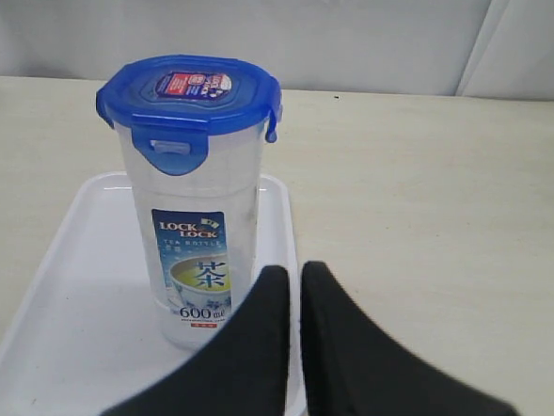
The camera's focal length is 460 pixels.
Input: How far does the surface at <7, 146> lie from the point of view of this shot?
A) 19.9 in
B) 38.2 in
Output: A
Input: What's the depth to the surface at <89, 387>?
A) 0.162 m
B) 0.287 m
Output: B
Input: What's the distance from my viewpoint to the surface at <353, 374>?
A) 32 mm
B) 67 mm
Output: B
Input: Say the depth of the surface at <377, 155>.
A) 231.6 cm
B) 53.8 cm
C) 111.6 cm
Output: B
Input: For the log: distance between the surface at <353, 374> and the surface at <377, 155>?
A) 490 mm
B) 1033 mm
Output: A
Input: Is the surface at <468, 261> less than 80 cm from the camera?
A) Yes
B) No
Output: A
